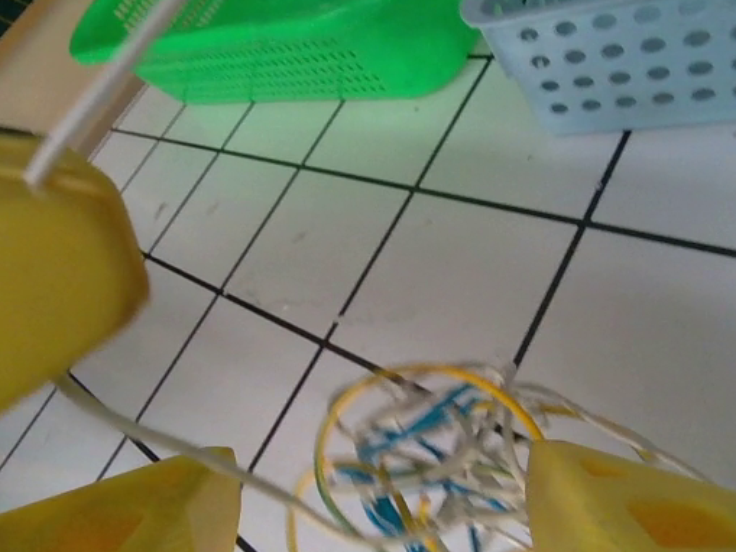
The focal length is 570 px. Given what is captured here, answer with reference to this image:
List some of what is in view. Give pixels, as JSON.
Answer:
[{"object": "cables", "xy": [433, 454]}]

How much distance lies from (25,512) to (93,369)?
0.357 m

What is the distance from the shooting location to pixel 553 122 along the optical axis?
0.276m

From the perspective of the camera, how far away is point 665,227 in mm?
237

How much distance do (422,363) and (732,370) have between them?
12.2cm

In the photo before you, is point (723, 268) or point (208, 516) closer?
point (208, 516)

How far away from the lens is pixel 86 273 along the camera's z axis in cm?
6.0

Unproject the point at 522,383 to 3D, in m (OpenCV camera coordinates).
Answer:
(0.063, 0.044, 0.234)

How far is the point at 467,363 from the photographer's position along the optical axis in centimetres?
24.7

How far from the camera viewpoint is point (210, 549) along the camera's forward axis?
0.266 feet

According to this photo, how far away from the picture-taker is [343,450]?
0.264 m

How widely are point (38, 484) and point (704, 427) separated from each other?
0.374m

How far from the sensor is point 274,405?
0.297 meters

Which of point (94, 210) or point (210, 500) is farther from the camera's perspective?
point (210, 500)

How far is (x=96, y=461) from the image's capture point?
0.346 meters

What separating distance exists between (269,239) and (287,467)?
14.9 cm

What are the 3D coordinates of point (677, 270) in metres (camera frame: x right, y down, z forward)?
(0.123, -0.002, 0.226)

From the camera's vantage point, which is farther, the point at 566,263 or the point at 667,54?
the point at 566,263
